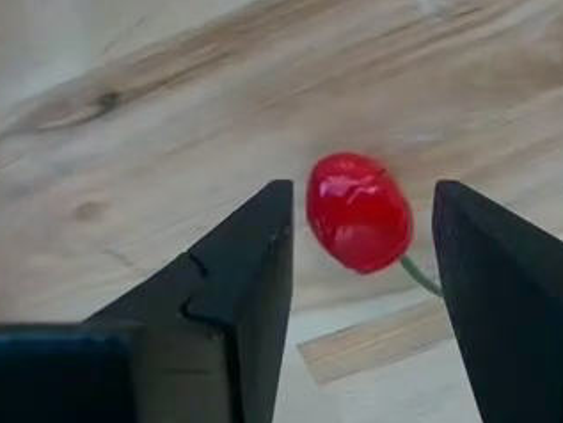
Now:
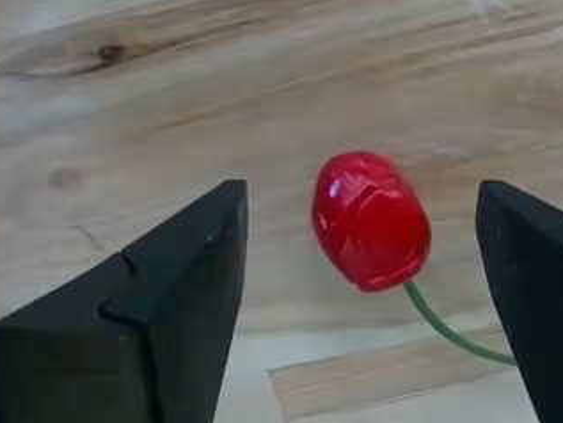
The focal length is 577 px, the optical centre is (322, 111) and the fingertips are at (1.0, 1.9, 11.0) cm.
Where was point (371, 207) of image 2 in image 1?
[355, 203]
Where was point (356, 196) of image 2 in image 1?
[341, 195]
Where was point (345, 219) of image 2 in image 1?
[335, 216]
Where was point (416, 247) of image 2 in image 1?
[399, 232]
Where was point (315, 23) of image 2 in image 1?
[285, 46]
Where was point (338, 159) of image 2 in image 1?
[323, 163]
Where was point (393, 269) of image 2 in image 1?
[382, 253]
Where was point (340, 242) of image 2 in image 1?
[332, 236]
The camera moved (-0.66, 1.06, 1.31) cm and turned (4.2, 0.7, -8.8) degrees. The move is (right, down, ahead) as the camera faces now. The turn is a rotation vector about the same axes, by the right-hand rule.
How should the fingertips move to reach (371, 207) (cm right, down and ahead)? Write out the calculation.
Same point in image 1: (355, 203)
Lens distortion: small
With the camera's turn undone = (355, 203) rotated by (-4.2, -0.7, 8.8) degrees = (330, 250)
Disparity in y = 250 - 207 = 43 px
Pixels from centre = 250 - 111 = 139 px
Depth = (focal length × move down - pixels from centre × move ahead) / disparity = (577 × 1.06 - 139 × 1.31) / 43 = (611.62 - 182.09) / 43 = 429.53 / 43 = 10.0 cm
Right of the camera = (x - centre x) × depth / focal length = (371 - 322) × 10.0 / 577 = 0.8 cm
Down from the camera = (y - centre y) × depth / focal length = (207 - 111) × 10.0 / 577 = 1.7 cm
From the fingertips = (right, down, depth) - fingertips = (0.8, 1.7, 10.0) - (1.0, 1.9, 11.0) = (-0.2, -0.2, -1.0) cm
Is that point where the fingertips would close? yes
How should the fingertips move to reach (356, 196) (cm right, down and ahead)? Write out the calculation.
Same point in image 1: (341, 195)
Lens distortion: small
With the camera's turn undone = (341, 195) rotated by (-4.2, -0.7, 8.8) degrees = (318, 240)
Disparity in y = 240 - 196 = 44 px
Pixels from centre = 240 - 111 = 129 px
Depth = (focal length × move down - pixels from centre × move ahead) / disparity = (577 × 1.06 - 129 × 1.31) / 44 = (611.62 - 168.99) / 44 = 442.63 / 44 = 10.1 cm
Right of the camera = (x - centre x) × depth / focal length = (356 - 322) × 10.1 / 577 = 0.6 cm
Down from the camera = (y - centre y) × depth / focal length = (196 - 111) × 10.1 / 577 = 1.5 cm
From the fingertips = (right, down, depth) - fingertips = (0.6, 1.5, 10.1) - (1.0, 1.9, 11.0) = (-0.4, -0.4, -0.9) cm
Is that point where the fingertips would close? yes
